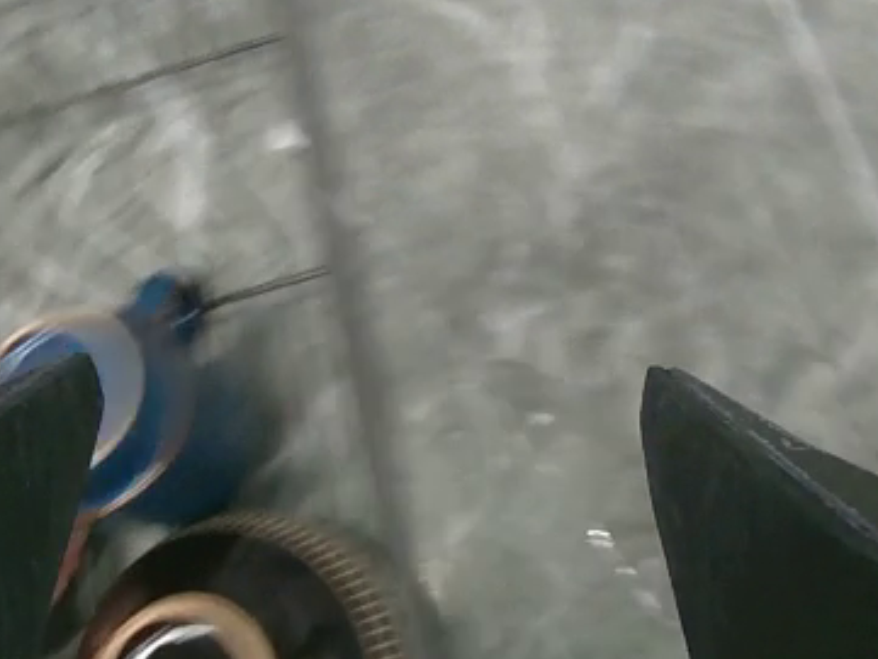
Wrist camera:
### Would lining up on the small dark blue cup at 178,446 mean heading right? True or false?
false

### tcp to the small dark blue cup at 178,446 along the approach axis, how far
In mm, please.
57

